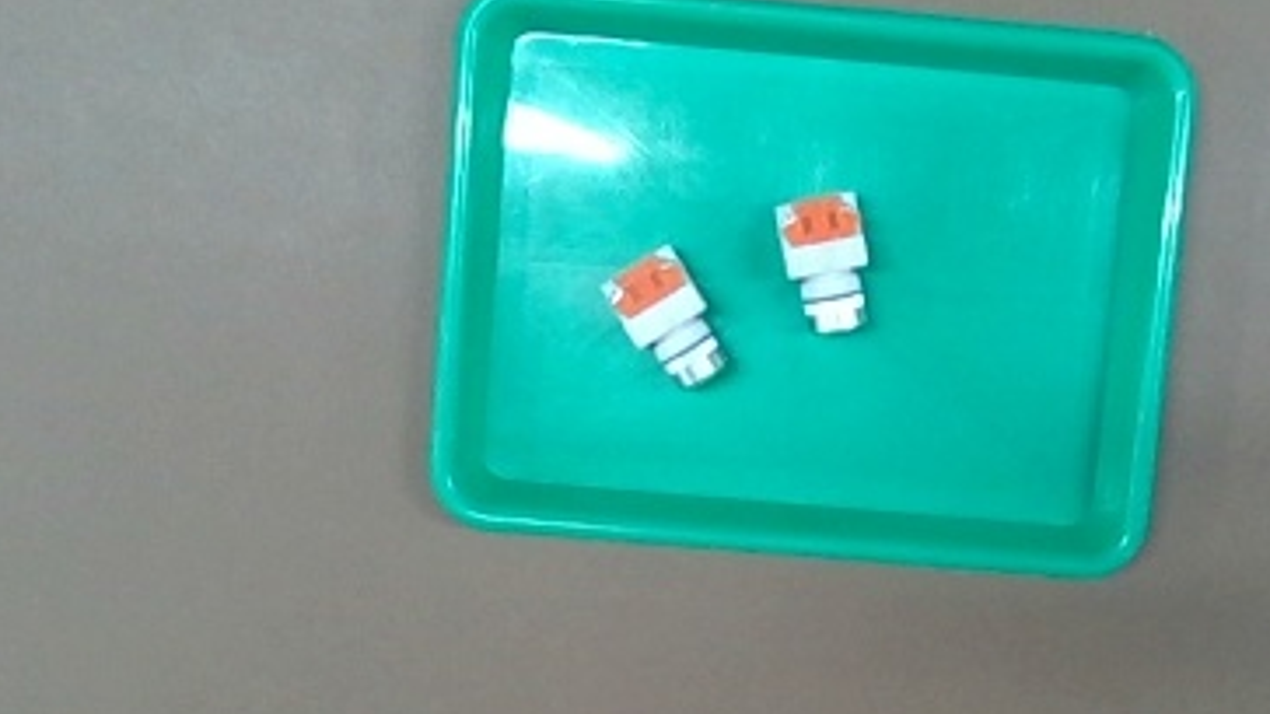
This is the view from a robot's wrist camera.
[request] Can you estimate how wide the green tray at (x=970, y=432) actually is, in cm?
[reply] 33.8cm.
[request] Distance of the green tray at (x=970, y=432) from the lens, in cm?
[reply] 66.0cm.
